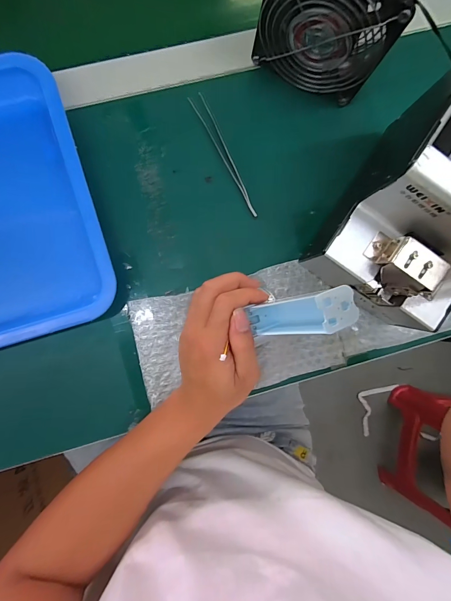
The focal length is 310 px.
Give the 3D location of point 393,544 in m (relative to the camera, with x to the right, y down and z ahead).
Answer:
(0.136, 0.196, 0.250)

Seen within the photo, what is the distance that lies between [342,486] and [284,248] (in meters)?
1.145

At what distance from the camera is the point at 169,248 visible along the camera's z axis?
337mm

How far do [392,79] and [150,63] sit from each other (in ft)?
0.850

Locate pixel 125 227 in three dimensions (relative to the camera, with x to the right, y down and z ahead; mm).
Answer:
(-107, -78, 331)

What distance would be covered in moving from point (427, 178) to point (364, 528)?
0.284 m

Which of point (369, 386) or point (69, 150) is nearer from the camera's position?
point (69, 150)

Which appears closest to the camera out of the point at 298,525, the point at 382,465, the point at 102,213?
the point at 298,525

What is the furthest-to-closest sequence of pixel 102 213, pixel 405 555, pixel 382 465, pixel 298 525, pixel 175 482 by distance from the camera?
pixel 382 465 > pixel 175 482 > pixel 102 213 > pixel 298 525 > pixel 405 555

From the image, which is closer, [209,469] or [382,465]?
[209,469]

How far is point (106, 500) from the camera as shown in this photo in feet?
0.952

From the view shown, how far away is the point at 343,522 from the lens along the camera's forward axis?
0.276 metres

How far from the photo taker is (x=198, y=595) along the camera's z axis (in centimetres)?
22.3

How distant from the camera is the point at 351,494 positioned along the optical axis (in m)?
1.116

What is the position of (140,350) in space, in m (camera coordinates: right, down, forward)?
(-0.090, 0.054, 0.331)

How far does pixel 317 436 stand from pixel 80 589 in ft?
3.516

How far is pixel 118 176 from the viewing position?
1.091ft

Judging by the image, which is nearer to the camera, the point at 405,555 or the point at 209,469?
the point at 405,555

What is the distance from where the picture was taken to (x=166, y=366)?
1.092ft

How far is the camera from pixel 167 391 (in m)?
0.333

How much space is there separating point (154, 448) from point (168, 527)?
0.072 metres

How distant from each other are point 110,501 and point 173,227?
27.7cm

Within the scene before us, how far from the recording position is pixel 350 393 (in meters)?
1.130
